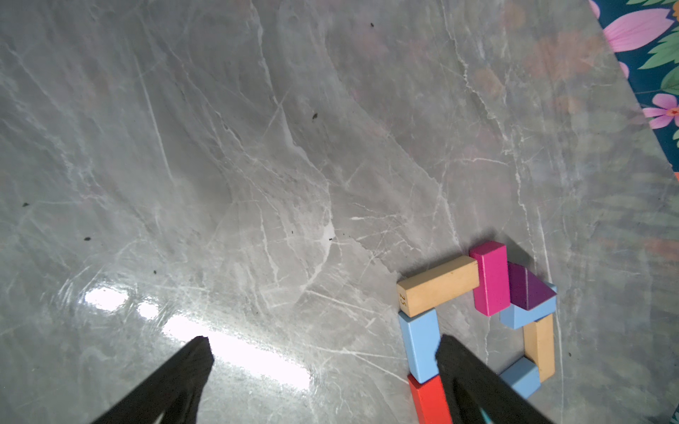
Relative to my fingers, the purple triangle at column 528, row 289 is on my right.
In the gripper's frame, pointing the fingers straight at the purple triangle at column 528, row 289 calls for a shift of 18.1 cm to the right and 6.8 cm down.
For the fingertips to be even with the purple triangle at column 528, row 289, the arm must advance 10.1 cm.
